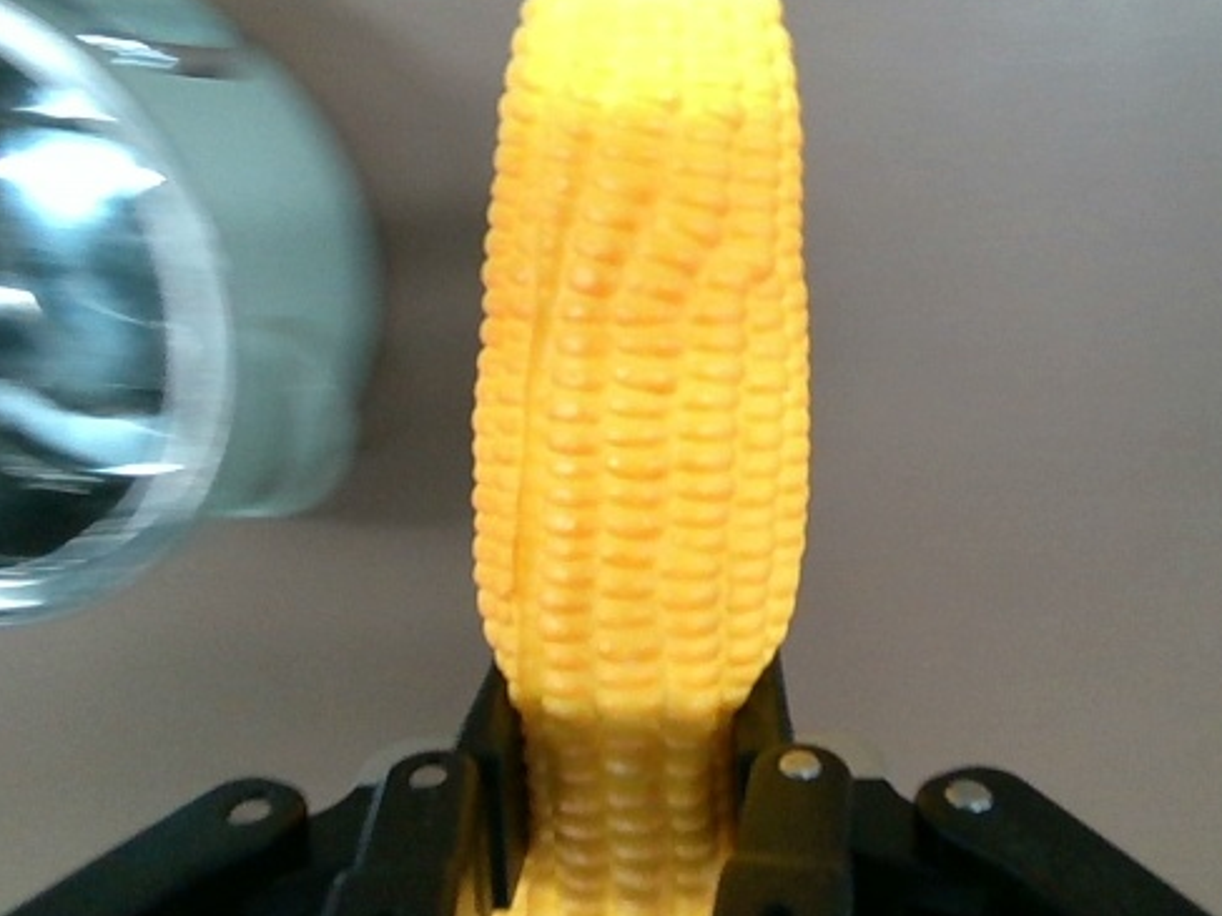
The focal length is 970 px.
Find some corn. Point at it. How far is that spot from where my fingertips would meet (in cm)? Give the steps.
Where the fingertips would meet: at (639, 686), depth ≈ 16.4 cm
Corn: at (643, 335), depth ≈ 12.5 cm
Ahead = object depth - fingertip depth = 12.5 - 16.4 = -3.9 cm
Right of the fingertips ≈ 0.3 cm
Down from the fingertips ≈ -5.9 cm
Straight-line distance = sqrt(ahead^2 + right^2 + down^2) = sqrt((-3.9)^2 + 0.3^2 + (-5.9)^2) = 7.1 cm
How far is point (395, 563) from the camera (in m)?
0.485
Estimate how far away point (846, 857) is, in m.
0.096
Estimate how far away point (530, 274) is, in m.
0.127
